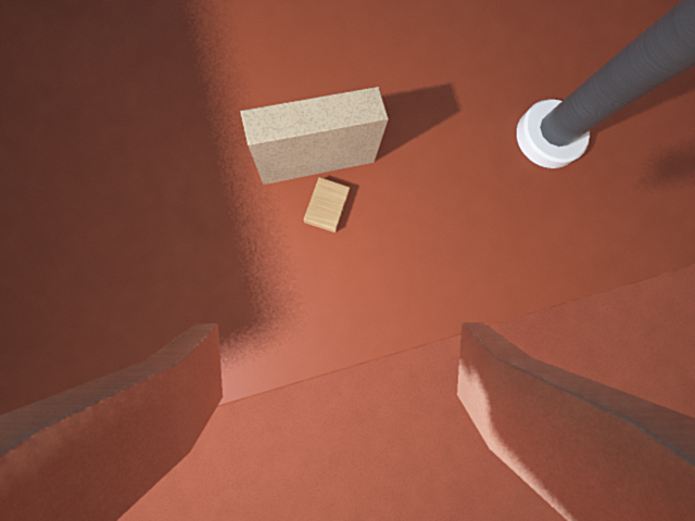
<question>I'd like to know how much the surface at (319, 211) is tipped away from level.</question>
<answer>0°</answer>
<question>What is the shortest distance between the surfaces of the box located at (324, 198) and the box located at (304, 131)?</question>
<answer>10 millimetres</answer>
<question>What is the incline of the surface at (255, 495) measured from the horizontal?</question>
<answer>0°</answer>
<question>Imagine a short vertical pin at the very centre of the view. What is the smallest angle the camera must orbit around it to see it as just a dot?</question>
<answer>12°</answer>
